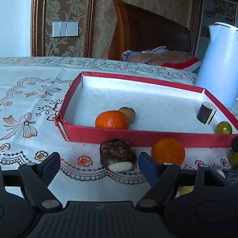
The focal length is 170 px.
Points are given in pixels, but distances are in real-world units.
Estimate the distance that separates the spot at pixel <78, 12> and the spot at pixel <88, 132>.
Estimated: 93.2 cm.
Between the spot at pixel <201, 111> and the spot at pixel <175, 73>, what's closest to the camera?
Should be the spot at pixel <201, 111>.
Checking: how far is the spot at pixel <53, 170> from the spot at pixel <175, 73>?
I get 60.2 cm.
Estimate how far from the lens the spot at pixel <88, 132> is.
Maybe 19.3 cm.
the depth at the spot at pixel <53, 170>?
Depth: 11.6 cm.
